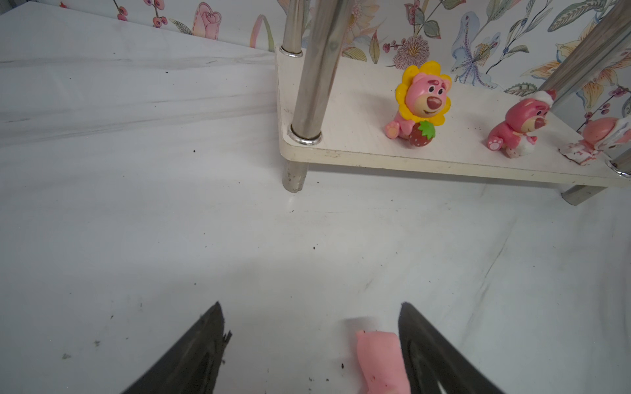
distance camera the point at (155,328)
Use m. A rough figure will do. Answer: 0.14 m.
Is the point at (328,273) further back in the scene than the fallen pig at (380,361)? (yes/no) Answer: Yes.
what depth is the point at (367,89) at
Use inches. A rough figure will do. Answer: 11 in.
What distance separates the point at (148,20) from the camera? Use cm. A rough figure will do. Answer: 41 cm.
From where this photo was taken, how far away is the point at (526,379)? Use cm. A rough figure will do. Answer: 18 cm.
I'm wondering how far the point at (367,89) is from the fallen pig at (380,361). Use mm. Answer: 259 mm.
